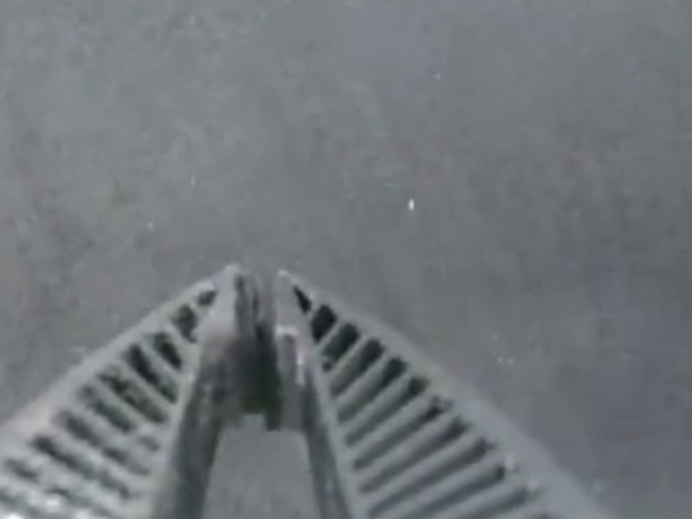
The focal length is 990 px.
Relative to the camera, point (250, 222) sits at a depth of 18.6 cm.
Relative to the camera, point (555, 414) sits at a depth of 17.5 cm.
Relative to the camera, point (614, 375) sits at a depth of 17.5 cm.
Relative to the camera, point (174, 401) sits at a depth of 10.8 cm.
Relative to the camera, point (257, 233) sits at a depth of 18.6 cm.
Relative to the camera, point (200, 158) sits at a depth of 18.9 cm.
